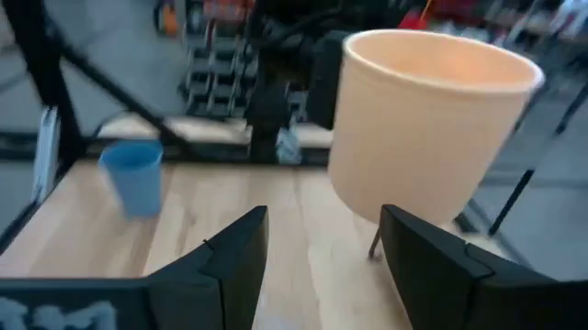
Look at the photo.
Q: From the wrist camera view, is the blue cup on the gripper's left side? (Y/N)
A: Y
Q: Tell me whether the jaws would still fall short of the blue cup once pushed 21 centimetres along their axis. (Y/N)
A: Y
